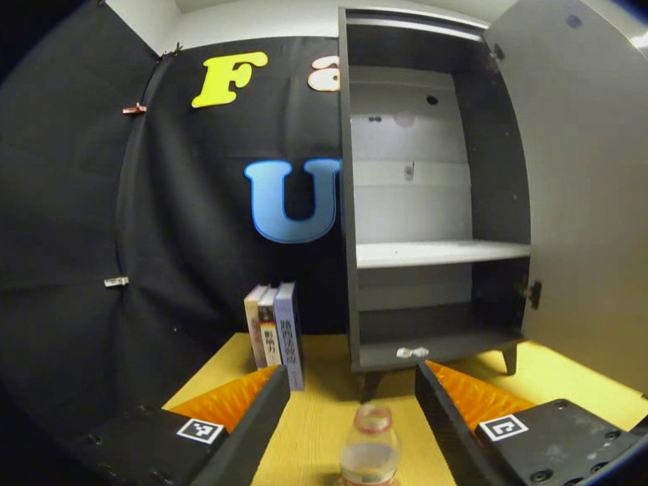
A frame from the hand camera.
i need the depth for pixel column 292, row 315
Answer in a sentence.

Pixel column 292, row 315 sits about 53.2 cm away.

What's nearer the camera in this picture, pixel column 298, row 128 or pixel column 451, row 189? Tell me briefly.

Going with pixel column 451, row 189.

I need to know if pixel column 328, row 133 is closer than 60 cm to the camera.

No

Give me the range from the camera to pixel column 251, row 266. Answer in a sentence.

That's 86.5 cm.

Determine whether pixel column 407, row 393 or pixel column 417, row 115 is closer to the camera. Answer in a sentence.

Pixel column 407, row 393 is the nearer one.

In the actual world, pixel column 251, row 266 is how far from pixel column 328, row 133? Tell me briefly.

Close to 56.9 cm.

